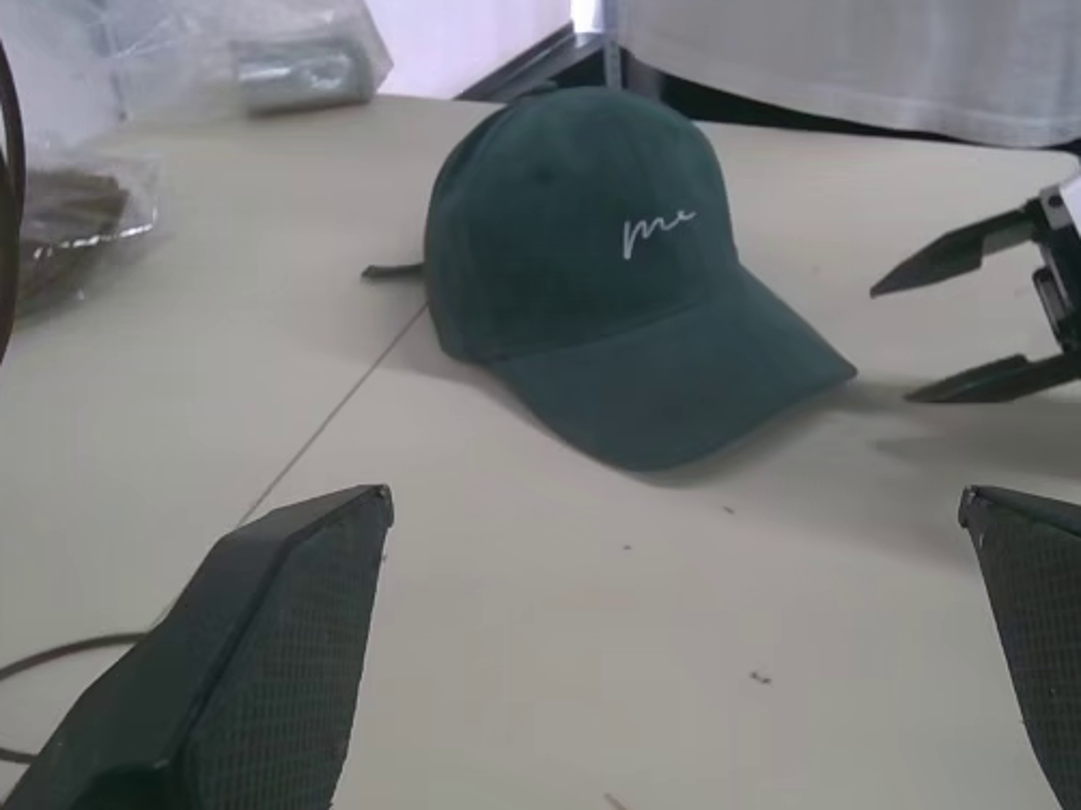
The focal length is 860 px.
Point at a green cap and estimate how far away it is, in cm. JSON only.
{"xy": [601, 276], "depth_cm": 40.2}
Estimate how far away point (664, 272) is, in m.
0.408
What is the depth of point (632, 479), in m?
0.373
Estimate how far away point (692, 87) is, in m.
0.796
